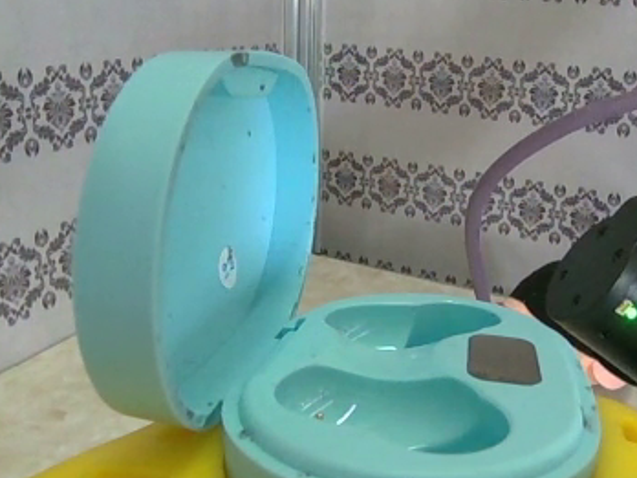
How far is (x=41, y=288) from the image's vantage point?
640 mm

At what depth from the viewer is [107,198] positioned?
0.206 ft

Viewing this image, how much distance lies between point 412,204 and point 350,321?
0.78m

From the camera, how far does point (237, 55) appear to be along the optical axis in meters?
0.08

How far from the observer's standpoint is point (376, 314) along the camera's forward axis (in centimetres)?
10.5

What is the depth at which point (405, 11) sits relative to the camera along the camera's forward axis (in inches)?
31.68

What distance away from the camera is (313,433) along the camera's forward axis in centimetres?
6.8

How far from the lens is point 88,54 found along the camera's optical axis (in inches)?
24.81

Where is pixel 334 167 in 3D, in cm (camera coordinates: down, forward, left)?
(-9.1, 91.7, -2.1)

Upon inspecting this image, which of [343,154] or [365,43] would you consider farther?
[343,154]

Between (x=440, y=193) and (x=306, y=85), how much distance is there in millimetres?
766

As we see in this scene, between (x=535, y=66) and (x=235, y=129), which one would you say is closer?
(x=235, y=129)

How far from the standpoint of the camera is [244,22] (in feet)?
2.62

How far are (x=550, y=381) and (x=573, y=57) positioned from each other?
71.6 centimetres

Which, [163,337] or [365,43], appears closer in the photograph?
[163,337]

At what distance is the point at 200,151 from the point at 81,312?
2.7cm

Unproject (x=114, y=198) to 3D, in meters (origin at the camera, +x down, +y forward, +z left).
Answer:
(-0.003, 0.063, 0.017)

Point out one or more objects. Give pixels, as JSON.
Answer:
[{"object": "open teal charging case", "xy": [407, 442]}]
